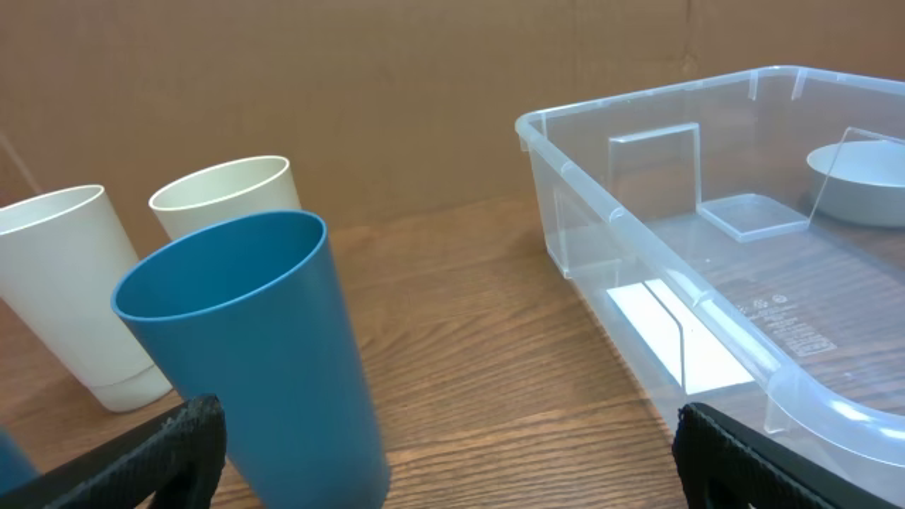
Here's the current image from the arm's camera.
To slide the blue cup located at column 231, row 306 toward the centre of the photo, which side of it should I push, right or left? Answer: left
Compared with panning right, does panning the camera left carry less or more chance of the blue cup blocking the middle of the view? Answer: more
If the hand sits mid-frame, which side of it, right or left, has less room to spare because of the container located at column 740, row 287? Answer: right
